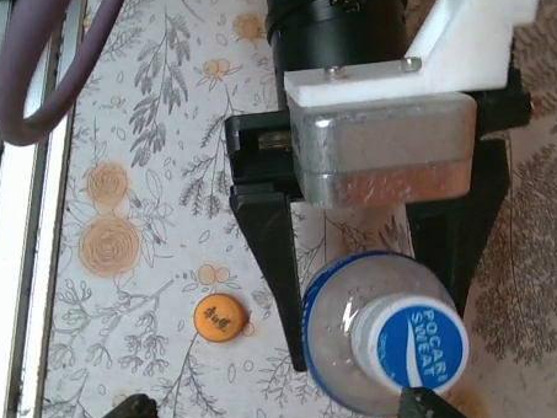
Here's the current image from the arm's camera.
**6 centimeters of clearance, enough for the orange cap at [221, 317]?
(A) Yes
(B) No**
A

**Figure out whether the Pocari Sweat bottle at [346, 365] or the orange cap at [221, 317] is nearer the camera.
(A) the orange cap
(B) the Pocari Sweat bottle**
B

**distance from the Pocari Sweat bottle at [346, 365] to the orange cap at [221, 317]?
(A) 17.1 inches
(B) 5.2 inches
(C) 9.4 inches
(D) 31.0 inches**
B

